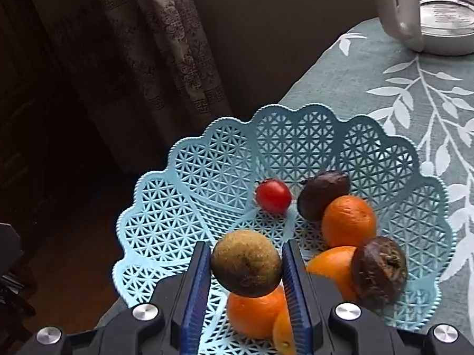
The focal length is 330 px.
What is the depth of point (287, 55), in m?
0.862
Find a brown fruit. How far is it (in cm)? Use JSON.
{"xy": [379, 263], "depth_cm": 15.3}
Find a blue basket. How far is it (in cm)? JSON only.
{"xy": [203, 196], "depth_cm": 26.4}
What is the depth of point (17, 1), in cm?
106.5
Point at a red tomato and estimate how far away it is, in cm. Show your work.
Location: (273, 196)
Edge pixels: (258, 186), (289, 206)
Span in the image = sqrt((289 - 258)**2 + (206 - 186)**2) = 37 px
True span ~ 2.8 cm
Distance = focal length * true span / span in the image = 330 * 2.8 / 37 = 25.0 cm
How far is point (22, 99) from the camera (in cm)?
125.9
